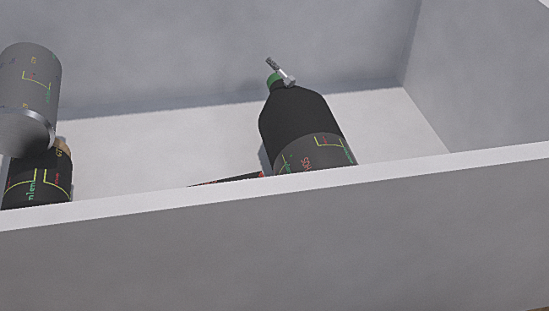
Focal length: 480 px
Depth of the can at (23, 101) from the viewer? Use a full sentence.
Relative to the camera, the can at (23, 101) sits at a depth of 44.8 cm.
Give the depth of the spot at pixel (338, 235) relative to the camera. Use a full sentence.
From where the picture was taken, the spot at pixel (338, 235) is about 30.9 cm away.
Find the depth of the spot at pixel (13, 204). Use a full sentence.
The camera is separated from the spot at pixel (13, 204) by 44.2 cm.
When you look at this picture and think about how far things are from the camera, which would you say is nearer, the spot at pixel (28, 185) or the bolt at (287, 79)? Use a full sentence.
Depth-wise, of the spot at pixel (28, 185) and the bolt at (287, 79), the nearer is the spot at pixel (28, 185).
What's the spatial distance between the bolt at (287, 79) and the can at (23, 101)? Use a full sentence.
Going straight from the bolt at (287, 79) to the can at (23, 101) covers 28.1 cm.
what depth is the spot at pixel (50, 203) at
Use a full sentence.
Measured from the camera, the spot at pixel (50, 203) is 45.3 cm away.
